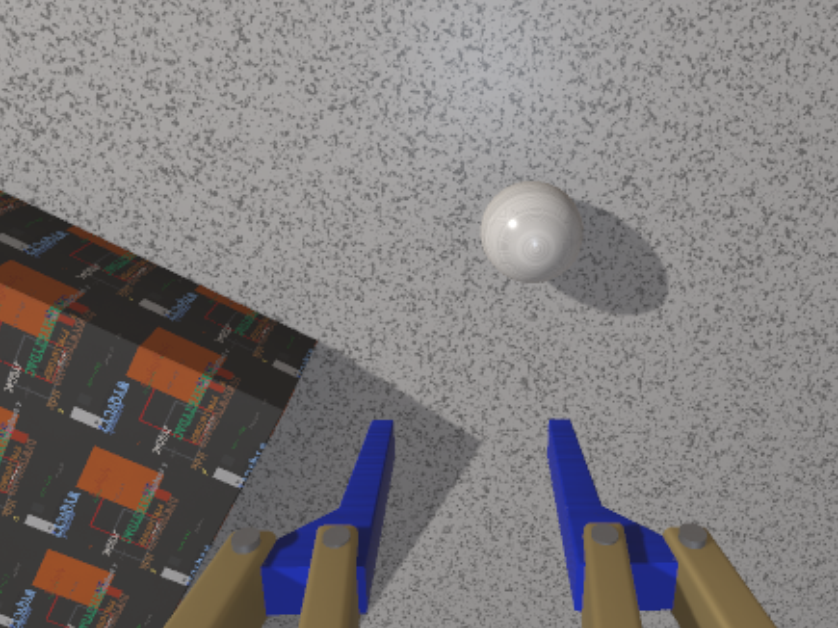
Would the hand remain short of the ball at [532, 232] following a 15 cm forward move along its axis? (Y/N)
N.
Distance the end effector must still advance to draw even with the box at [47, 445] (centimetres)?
~9.8 cm.
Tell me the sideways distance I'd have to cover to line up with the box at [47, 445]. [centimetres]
Left: 16.8 cm.
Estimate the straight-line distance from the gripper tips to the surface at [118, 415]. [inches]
~7.0 in.
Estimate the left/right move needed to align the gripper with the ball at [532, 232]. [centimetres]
Right: 2.4 cm.
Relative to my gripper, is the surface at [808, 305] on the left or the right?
Right.
